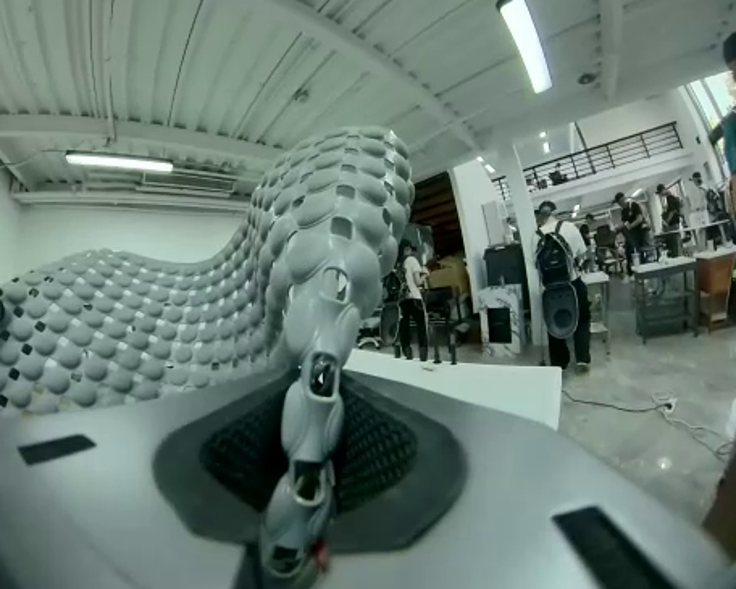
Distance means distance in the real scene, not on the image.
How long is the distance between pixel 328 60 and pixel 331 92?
40.1cm

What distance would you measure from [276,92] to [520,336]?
3.65 metres

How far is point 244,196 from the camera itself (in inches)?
145.40

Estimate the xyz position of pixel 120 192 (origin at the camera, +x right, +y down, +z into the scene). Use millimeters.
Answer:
(-3046, -1152, 1878)

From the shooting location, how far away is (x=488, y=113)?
2442 millimetres

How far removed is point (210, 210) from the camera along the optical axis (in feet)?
10.75

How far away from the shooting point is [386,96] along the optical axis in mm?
1946

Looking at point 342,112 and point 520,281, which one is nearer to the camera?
point 342,112

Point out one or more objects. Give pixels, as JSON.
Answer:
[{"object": "bath mat", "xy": [318, 265]}]

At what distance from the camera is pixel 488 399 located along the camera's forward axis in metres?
1.03

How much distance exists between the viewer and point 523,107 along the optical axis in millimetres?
2321

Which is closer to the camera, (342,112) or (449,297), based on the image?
(342,112)

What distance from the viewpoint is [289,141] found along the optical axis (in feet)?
7.88

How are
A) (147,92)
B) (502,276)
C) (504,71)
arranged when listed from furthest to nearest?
1. (502,276)
2. (504,71)
3. (147,92)

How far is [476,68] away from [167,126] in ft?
10.17

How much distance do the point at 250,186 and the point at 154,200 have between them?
159.0 centimetres

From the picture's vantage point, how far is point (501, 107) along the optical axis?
2.32m

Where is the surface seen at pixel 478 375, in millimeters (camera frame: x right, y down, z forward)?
(579, 428, 1265)
